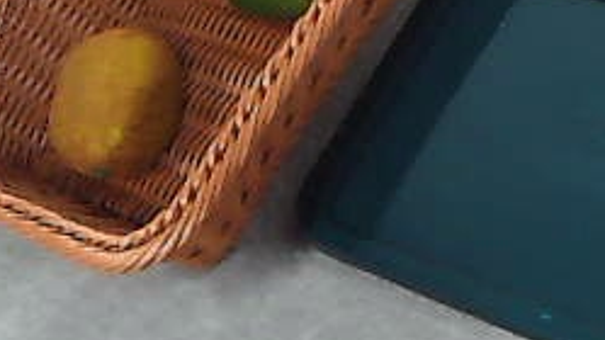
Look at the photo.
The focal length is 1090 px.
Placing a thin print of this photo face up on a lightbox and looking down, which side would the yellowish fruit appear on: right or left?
left

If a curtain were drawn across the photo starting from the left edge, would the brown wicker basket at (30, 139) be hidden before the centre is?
yes

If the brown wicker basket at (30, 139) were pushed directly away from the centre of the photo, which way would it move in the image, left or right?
left

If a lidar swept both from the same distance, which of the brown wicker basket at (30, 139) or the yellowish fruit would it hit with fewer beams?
the yellowish fruit

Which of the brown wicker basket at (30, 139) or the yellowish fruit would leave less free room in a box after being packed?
the brown wicker basket

